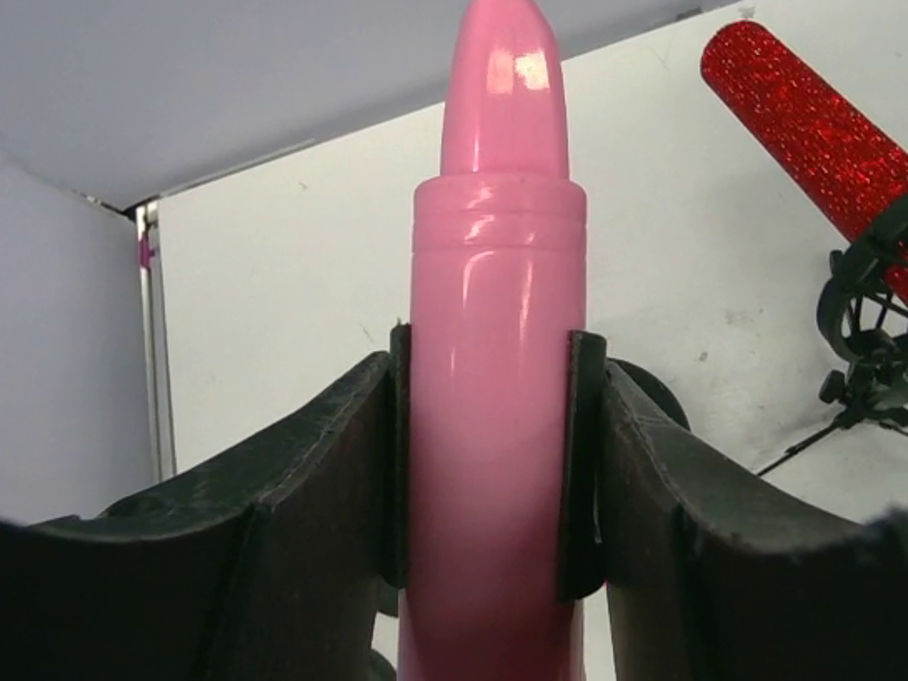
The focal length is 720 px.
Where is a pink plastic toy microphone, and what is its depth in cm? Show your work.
Location: (492, 630)
Edge pixels: (413, 335), (569, 336)
Size in the image = sqrt((569 - 413)^2 + (336 - 335)^2) = 156 px
Real size ≈ 2.6 cm
Distance = focal length * real size / size in the image = 720 * 2.6 / 156 = 12.0 cm
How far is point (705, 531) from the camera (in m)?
0.062
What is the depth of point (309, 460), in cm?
8.9
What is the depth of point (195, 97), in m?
0.589
